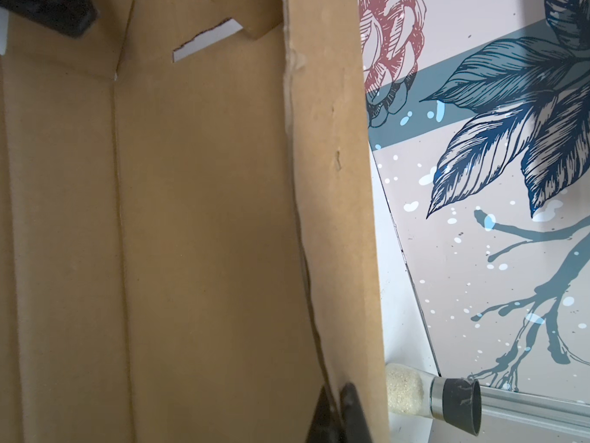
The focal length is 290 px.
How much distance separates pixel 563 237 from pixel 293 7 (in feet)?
1.731

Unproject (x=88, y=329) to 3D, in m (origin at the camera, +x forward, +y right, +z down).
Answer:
(0.174, -0.110, 0.055)

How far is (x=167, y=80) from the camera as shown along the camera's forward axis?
168mm

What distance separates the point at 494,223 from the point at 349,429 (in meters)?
0.499

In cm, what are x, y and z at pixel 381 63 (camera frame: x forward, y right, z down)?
(43.8, 13.5, -22.6)

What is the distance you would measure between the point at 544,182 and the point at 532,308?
0.227 metres

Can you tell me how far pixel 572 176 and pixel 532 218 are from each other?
77mm

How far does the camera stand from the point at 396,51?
420 millimetres

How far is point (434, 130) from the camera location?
0.438 meters

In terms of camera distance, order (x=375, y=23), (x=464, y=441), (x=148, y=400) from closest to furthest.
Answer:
(x=148, y=400), (x=375, y=23), (x=464, y=441)

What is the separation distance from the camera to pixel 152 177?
17.6 centimetres

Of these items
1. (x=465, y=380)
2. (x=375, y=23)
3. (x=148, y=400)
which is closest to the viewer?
(x=148, y=400)

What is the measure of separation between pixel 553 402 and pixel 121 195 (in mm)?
786

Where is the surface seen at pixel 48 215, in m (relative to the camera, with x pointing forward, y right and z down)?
(0.169, -0.122, -0.002)

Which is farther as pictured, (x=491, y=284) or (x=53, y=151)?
(x=491, y=284)

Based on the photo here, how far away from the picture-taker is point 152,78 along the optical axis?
175 millimetres

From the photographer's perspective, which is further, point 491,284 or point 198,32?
point 491,284

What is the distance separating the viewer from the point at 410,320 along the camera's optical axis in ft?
1.671

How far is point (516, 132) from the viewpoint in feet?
1.237

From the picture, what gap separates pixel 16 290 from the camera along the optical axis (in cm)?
15.7

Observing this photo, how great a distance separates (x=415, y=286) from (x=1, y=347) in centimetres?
58.8

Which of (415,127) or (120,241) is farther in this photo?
(415,127)

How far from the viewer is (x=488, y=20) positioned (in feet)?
1.137
